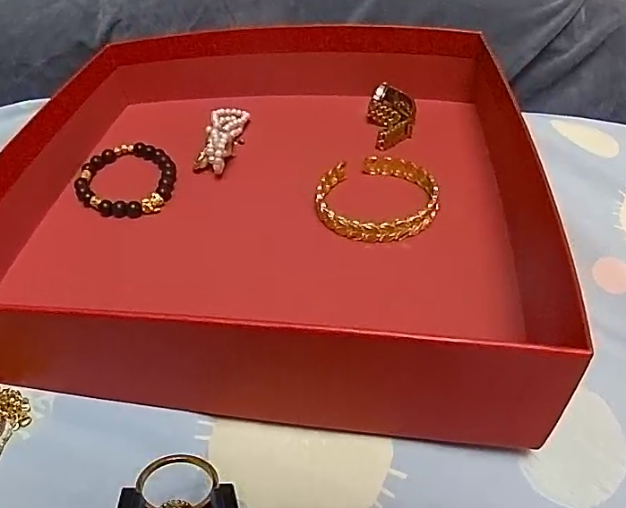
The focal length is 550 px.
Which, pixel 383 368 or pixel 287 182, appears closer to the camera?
pixel 383 368

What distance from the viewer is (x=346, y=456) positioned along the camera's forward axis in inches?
6.55

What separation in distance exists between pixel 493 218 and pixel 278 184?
0.11 meters

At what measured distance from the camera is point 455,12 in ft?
2.22

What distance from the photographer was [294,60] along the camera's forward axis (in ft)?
1.08

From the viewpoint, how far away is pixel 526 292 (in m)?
0.20

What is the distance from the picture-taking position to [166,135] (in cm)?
32.1

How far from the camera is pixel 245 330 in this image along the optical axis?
0.14m

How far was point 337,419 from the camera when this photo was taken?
0.543 feet

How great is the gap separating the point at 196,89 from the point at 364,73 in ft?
0.36

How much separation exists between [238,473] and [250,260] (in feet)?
0.32

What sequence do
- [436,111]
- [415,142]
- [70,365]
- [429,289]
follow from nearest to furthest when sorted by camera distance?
[70,365] → [429,289] → [415,142] → [436,111]

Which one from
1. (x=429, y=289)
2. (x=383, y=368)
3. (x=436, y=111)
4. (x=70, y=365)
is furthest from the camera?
(x=436, y=111)

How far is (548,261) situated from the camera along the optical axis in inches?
6.92

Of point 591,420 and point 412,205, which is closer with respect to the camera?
point 591,420

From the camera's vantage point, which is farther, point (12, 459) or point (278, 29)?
point (278, 29)

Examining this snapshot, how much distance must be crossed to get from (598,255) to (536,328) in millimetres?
81

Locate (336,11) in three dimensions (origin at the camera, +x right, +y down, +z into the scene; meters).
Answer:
(0.047, -0.329, 0.700)

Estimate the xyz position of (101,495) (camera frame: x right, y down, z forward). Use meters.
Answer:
(-0.066, 0.077, 0.154)

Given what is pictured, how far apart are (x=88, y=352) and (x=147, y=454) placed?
0.130ft

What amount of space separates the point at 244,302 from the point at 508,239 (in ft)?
0.39

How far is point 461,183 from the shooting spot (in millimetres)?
268

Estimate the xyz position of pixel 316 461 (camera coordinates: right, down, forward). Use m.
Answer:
(0.003, 0.065, 0.165)
